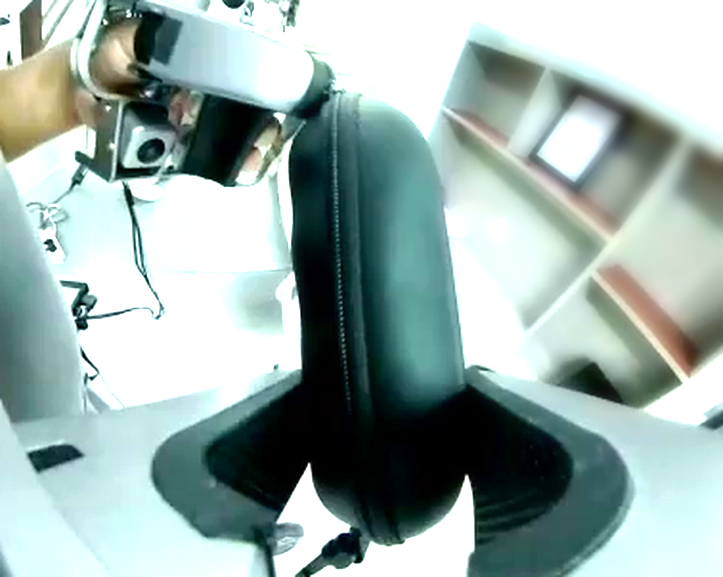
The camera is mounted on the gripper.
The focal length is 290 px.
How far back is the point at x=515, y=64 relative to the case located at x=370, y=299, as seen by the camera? approx. 47.5 centimetres
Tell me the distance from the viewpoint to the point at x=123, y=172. approx. 13.5 centimetres
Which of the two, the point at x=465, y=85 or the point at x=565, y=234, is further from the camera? the point at x=465, y=85
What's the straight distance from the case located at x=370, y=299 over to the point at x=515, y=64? approx. 86.4 centimetres
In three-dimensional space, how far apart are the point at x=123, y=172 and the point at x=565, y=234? approx. 76.0 centimetres
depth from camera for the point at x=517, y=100 approx. 59.9 centimetres
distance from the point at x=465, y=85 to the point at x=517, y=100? approx. 16.8 centimetres
